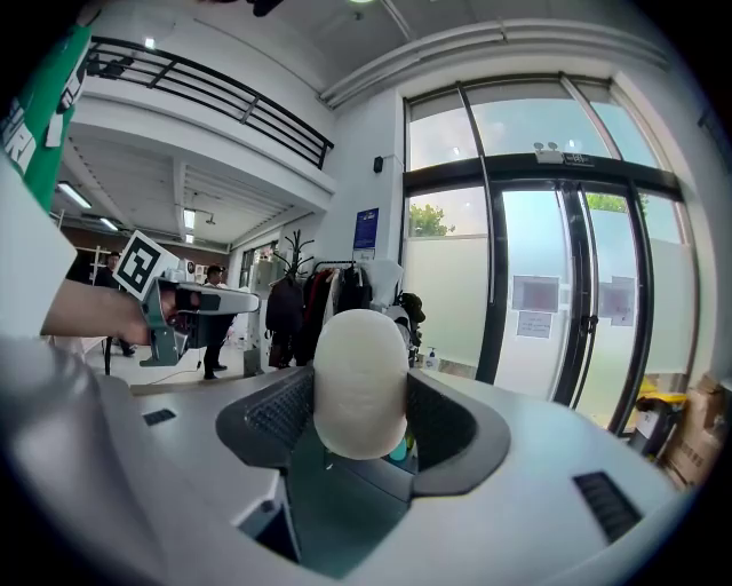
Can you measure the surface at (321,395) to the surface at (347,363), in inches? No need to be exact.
1
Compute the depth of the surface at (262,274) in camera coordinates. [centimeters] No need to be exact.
214
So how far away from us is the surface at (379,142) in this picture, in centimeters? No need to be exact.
190
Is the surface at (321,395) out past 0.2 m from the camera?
No
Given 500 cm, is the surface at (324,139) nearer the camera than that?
Yes
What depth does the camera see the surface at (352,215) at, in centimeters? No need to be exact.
202
